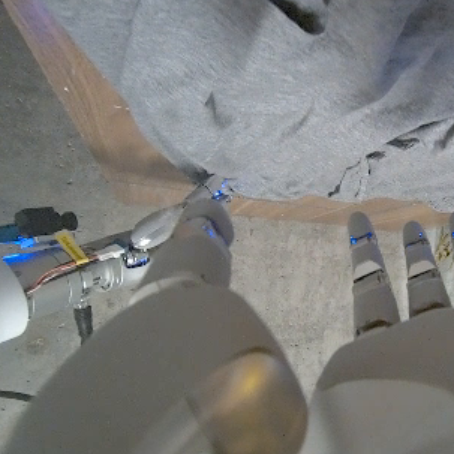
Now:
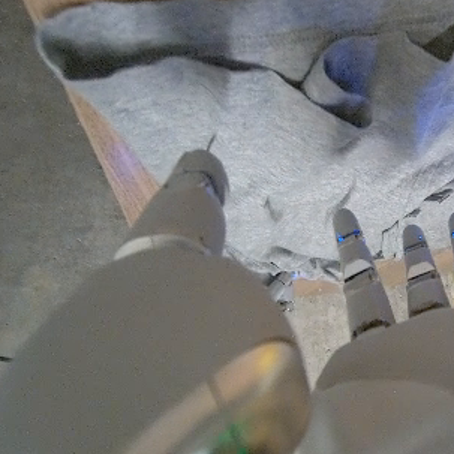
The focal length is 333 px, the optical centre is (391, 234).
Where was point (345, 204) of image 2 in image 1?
[302, 126]
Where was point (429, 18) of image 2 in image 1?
out of view
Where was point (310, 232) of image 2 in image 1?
[264, 150]
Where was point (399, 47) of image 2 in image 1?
out of view
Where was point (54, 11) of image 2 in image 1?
out of view
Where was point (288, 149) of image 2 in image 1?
[229, 40]
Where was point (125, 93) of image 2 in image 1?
out of view
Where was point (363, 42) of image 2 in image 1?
out of view
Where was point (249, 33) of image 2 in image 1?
out of view
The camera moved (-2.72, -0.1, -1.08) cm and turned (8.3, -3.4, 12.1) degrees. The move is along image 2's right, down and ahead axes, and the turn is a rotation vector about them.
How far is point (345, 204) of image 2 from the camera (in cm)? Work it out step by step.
Same point in image 1: (302, 126)
Lens distortion: small, but non-square pixels can throw off triangulation
Depth ≈ 30.2 cm
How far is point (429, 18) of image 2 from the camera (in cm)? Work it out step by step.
Same point in image 1: out of view, so can't triangulate
Depth ≈ 15.2 cm
